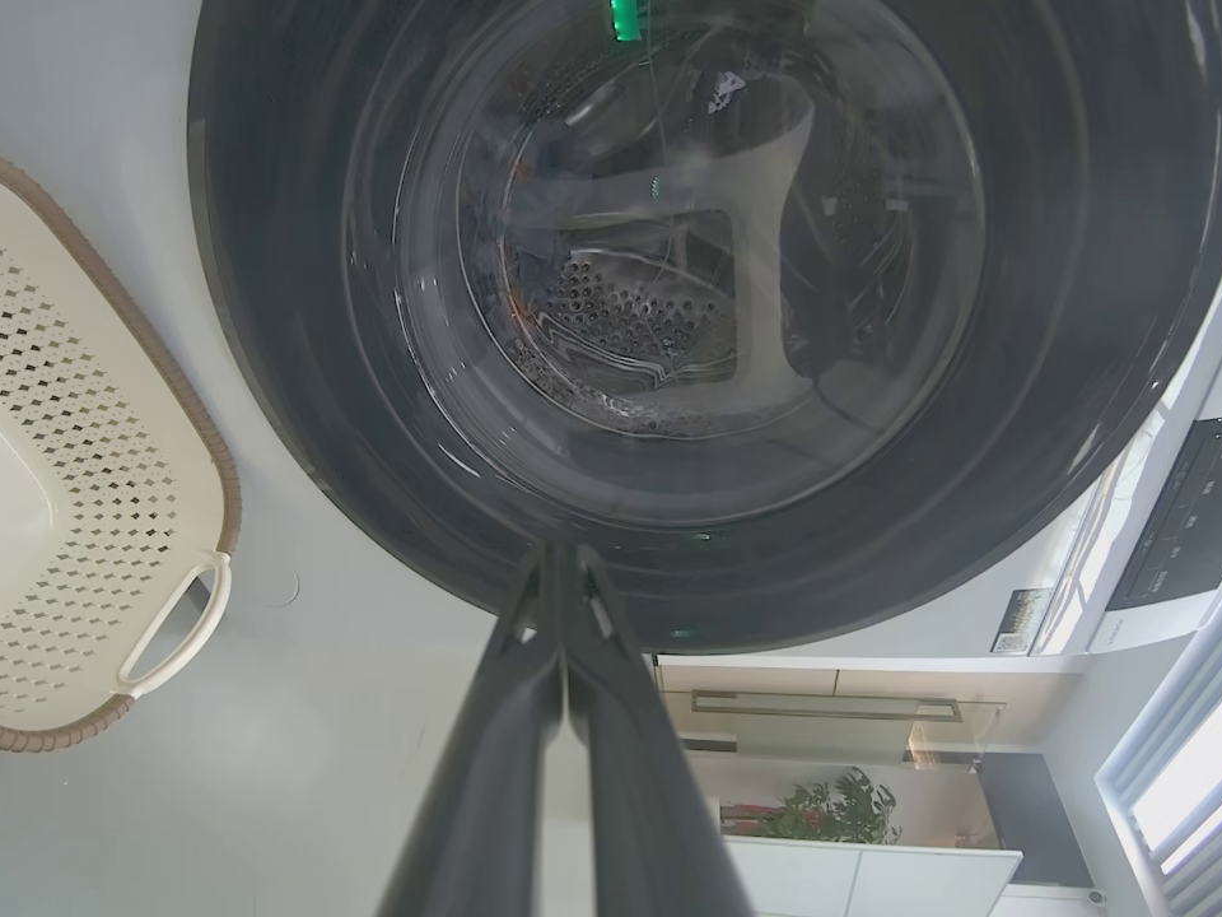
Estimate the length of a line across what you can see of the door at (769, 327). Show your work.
Physical size: about 46.3 cm
Endpoints: (224, 327), (1198, 327)
Apparent size = 1198 - 224 = 974 px
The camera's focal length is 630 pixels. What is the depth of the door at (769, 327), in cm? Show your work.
Depth = focal length * physical size / apparent size = 630 * 46.3 / 974 = 29.9 cm
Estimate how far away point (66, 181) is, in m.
0.339
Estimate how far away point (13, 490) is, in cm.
42.1
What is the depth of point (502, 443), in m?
0.409
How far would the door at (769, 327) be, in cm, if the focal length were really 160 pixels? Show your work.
Depth = focal length * physical size / apparent size = 160 * 46.3 / 974 = 7.6 cm
